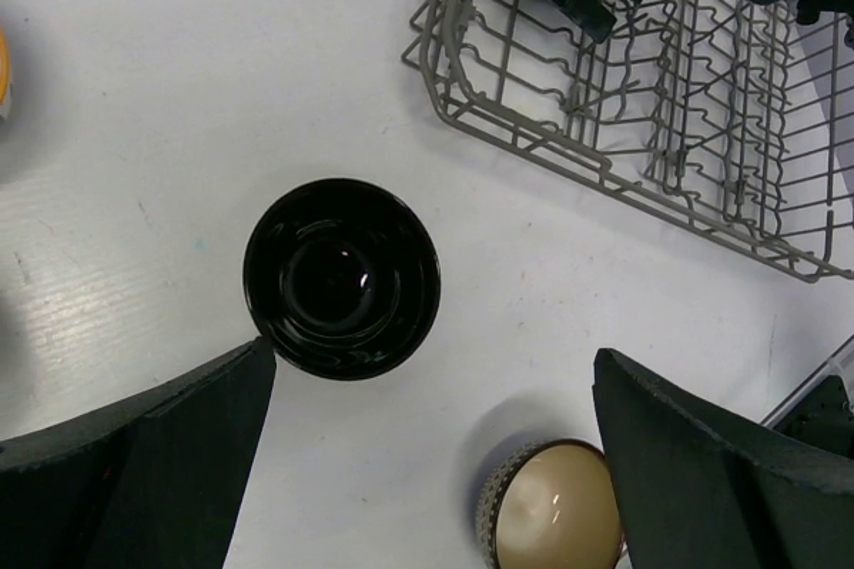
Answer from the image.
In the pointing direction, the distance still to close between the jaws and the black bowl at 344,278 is 5.9 in.
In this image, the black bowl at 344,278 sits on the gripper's left.
